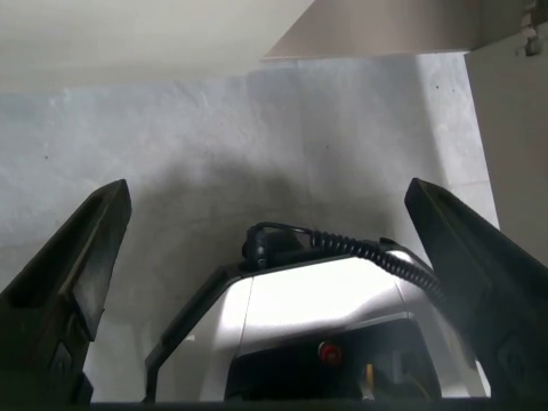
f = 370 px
Camera-to-point at (291, 192) range?
A: 133.4 cm B: 70.2 cm
B
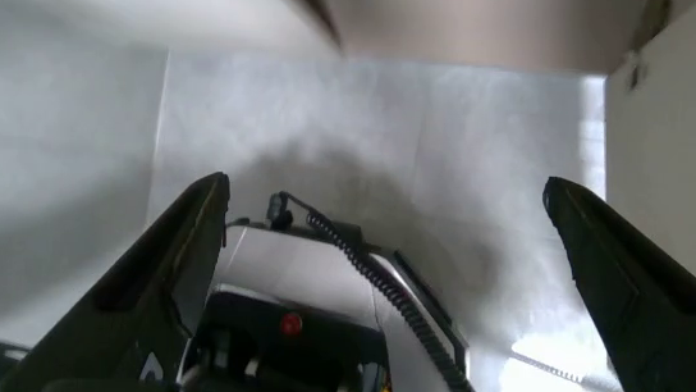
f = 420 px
Camera-to-point at (287, 285) range?
A: 115.1 cm B: 57.1 cm
B
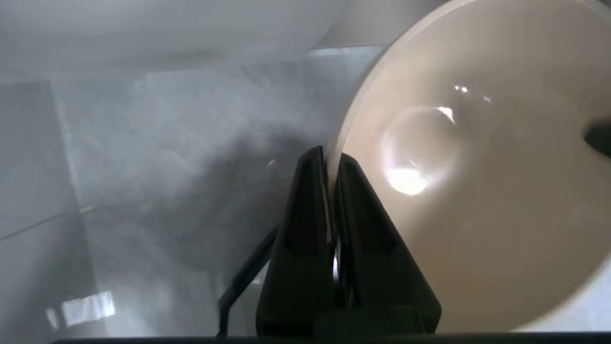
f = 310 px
Camera-to-point at (336, 98) range?
A: 106.1 cm B: 68.1 cm
B
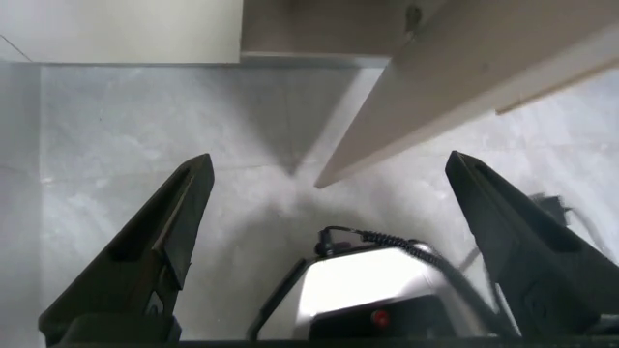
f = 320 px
Camera-to-point at (592, 181) range?
A: 107.8 cm B: 64.0 cm
A
